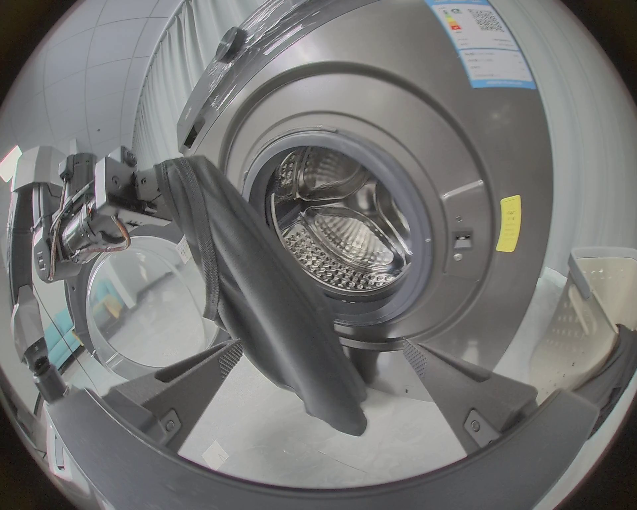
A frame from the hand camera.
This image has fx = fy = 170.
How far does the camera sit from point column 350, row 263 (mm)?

591

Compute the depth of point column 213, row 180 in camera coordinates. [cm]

13.3

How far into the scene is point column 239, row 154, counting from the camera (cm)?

24.7

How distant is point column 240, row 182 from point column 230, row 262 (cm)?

20.8

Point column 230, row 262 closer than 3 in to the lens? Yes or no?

No.

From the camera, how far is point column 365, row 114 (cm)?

13.7

